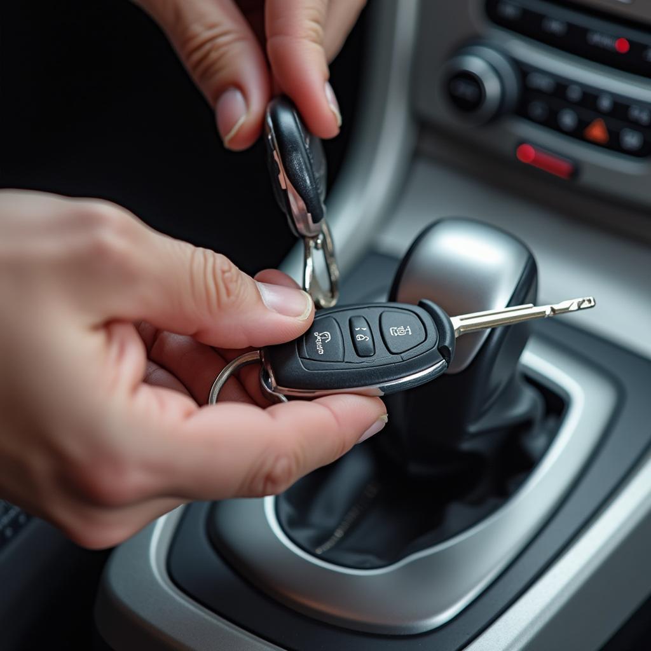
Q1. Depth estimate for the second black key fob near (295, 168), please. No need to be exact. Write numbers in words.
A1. Four hundred twenty-four millimetres.

